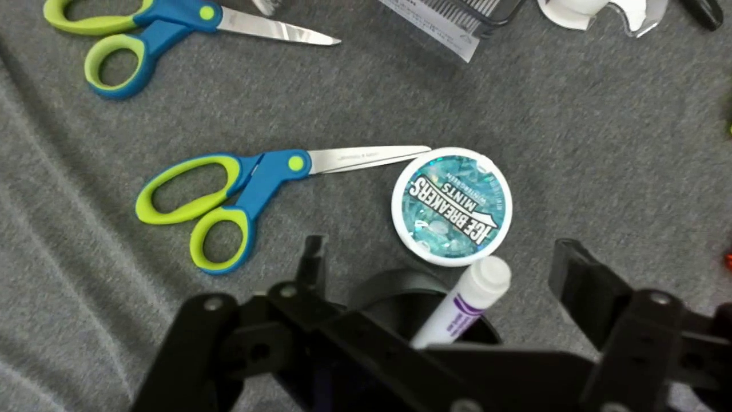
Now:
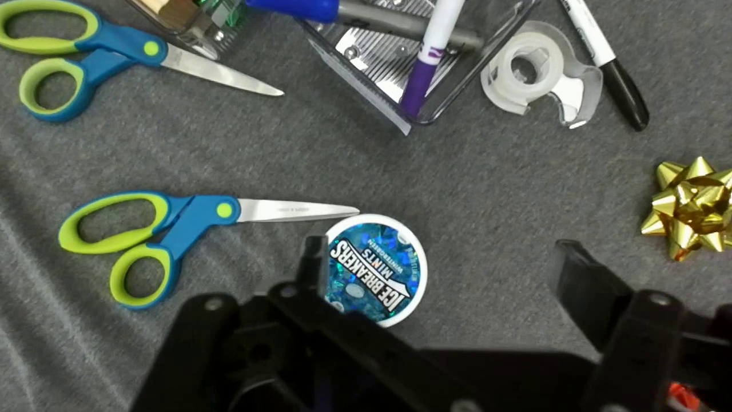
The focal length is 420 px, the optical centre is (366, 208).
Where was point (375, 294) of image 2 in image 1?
[460, 228]
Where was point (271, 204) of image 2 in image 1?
[341, 152]
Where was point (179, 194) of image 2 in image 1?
[249, 154]
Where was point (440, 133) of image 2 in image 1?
[503, 61]
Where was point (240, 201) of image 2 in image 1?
[310, 153]
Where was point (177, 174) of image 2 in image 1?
[244, 135]
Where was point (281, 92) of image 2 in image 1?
[338, 41]
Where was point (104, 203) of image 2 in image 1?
[176, 172]
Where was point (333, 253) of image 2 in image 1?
[412, 191]
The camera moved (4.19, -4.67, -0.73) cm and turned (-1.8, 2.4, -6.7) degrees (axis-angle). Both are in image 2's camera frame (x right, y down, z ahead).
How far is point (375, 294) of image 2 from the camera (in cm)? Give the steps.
Same point in image 1: (460, 228)
Lens distortion: small
Corrected for the turn = (460, 228) rotated by (1.8, -2.4, 6.7) degrees = (439, 224)
Shift in y = 224 − 294 = -70 px
Pixels from centre = 224 − 208 = 16 px
Depth = (focal length × move down − pixels from centre × move ahead) / shift = (420 × (-4.67) − 16 × (-0.73)) / (-70) = (-1961.4 − (-11.68)) / (-70) = -1949.72 / (-70) = 27.9 cm
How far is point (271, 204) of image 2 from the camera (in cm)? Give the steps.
Same point in image 1: (341, 152)
Lens distortion: small
Corrected for the turn = (341, 152) rotated by (1.8, -2.4, 6.7) degrees = (331, 135)
Shift in y = 135 − 204 = -69 px
Pixels from centre = 135 − 208 = -73 px
Depth = (focal length × move down − pixels from centre × move ahead) / shift = (420 × (-4.67) − (-73) × (-0.73)) / (-69) = (-1961.4 − 53.29) / (-69) = -2014.69 / (-69) = 29.2 cm
